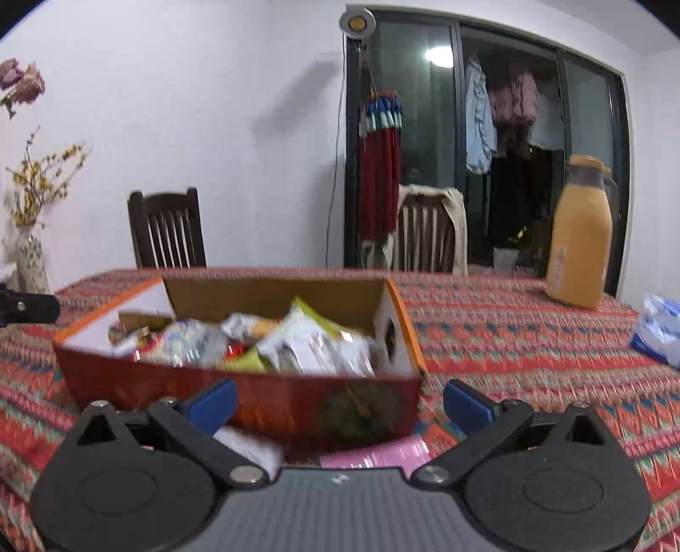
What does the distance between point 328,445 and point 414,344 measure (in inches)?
3.80

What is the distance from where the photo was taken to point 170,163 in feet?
3.472

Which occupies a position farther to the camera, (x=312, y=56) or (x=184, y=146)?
(x=312, y=56)

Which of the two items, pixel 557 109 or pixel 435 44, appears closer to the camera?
pixel 435 44

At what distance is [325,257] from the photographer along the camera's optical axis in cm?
203.9

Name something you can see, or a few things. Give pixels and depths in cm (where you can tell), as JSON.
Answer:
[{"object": "open cardboard box", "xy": [298, 404], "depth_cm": 19.3}, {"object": "pink packet", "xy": [375, 458], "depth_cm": 17.7}, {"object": "blue-white bag", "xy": [661, 331]}, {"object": "yellow thermos", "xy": [579, 237], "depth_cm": 49.0}, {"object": "white packet", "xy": [250, 443], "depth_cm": 17.7}, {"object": "table", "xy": [533, 340], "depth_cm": 37.3}]

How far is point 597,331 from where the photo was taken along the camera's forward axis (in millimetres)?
395

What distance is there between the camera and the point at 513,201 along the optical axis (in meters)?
3.243

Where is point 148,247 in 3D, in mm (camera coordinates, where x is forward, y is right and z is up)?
(911, -630, 107)

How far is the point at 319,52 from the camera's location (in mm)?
1711

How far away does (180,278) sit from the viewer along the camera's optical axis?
412 millimetres

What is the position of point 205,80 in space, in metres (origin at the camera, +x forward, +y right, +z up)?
(1.193, -0.624, 0.939)

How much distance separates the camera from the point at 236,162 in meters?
1.674

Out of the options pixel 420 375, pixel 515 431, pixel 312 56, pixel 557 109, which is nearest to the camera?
pixel 515 431

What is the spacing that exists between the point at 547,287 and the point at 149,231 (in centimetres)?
114.0

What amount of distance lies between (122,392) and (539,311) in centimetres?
60.3

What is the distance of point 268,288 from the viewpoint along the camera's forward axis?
406mm

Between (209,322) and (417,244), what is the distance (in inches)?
54.47
